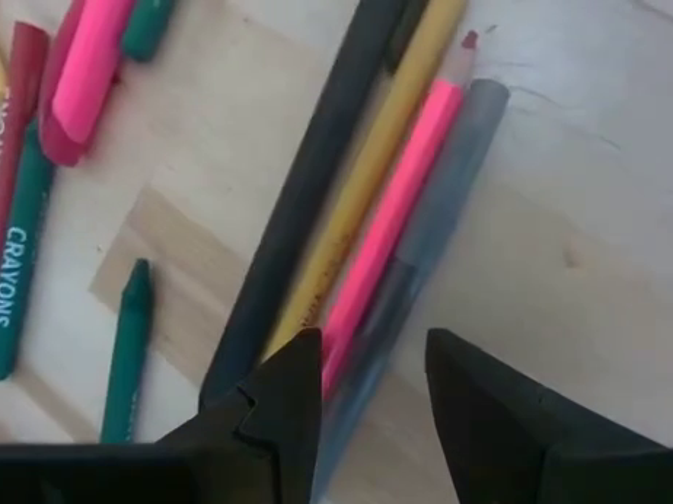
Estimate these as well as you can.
> When the grey pen near (446, 204) is dragged toward the photo's centre, which side of it leads, left or right?
(A) right
(B) left
B
> Would a gripper starting at the left edge of the image have more or less risk of hitting the grey pen near (446, 204) than one at the right edge?
(A) more
(B) less
B
